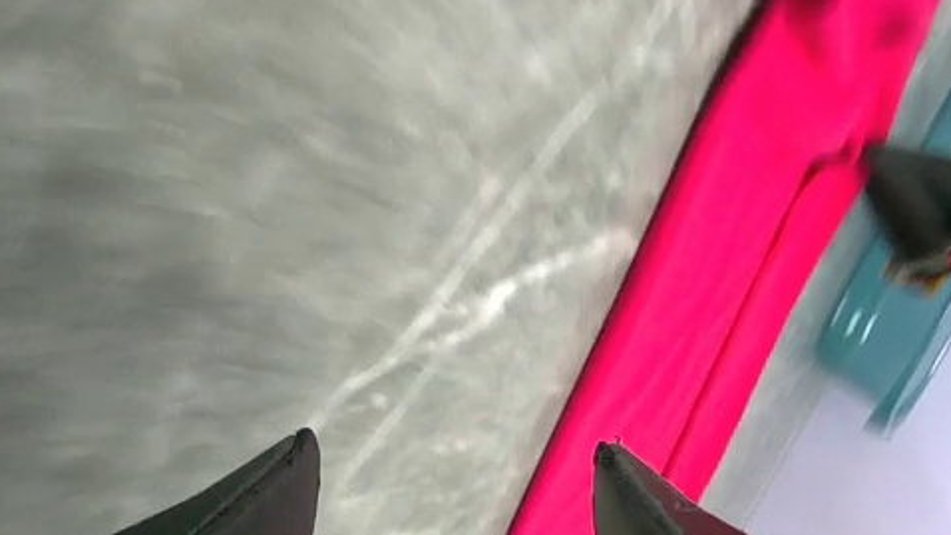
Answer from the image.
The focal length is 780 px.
Question: the red cloth at (768,179) less than 100 millimetres from the end effector fingertips
Format: JSON
Answer: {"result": false}

